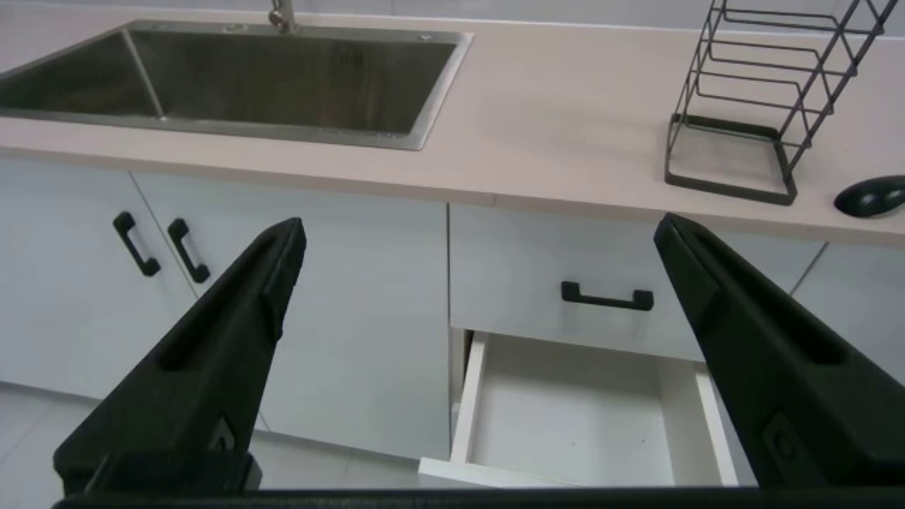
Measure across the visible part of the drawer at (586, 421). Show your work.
Physical size ≈ 32.7 cm
Edges: (460, 407), (726, 438)
Size in pixels = √((726 - 460)² + (438 - 407)²) = 268 px
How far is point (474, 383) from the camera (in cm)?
61.6
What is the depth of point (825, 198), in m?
0.455
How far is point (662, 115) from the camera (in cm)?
59.0
